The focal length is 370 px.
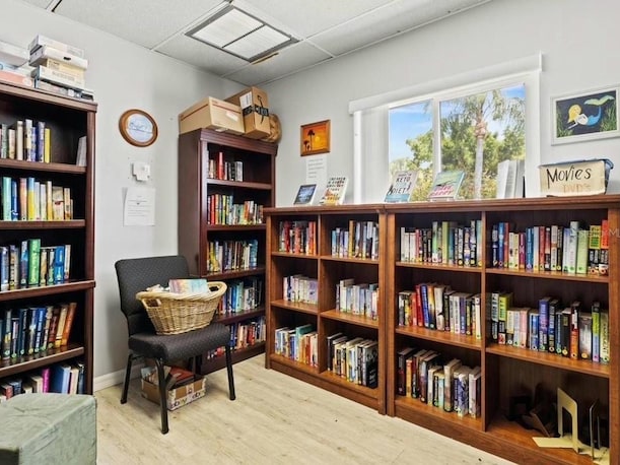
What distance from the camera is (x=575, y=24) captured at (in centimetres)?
195

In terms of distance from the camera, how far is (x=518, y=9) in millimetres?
2127

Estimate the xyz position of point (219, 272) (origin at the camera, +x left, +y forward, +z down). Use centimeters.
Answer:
(73, 299, 33)

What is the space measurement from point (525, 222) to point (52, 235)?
2.85 m

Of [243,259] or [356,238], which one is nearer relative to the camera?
[356,238]

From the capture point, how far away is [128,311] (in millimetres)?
2329

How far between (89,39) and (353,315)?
261cm

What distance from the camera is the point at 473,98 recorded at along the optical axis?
7.85ft

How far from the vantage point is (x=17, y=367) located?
74.3 inches

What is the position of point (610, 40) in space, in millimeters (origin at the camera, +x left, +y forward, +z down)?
(-1503, 1862, -963)

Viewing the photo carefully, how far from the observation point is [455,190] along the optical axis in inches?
85.5

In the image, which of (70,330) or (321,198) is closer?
(70,330)

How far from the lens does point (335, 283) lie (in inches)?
110

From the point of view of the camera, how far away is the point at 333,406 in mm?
2349

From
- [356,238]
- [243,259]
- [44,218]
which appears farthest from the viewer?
[243,259]

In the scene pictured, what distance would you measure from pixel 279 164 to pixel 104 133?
143cm

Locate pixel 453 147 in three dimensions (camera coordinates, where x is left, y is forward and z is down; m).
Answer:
(-0.95, 2.46, -0.56)

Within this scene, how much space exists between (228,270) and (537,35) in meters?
2.62

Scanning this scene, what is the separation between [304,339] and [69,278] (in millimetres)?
1614

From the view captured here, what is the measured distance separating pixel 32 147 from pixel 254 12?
1.54 metres

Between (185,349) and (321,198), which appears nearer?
(185,349)

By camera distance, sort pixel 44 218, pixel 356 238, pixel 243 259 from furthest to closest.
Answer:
pixel 243 259 → pixel 356 238 → pixel 44 218

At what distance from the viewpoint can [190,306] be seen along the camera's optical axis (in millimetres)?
2227
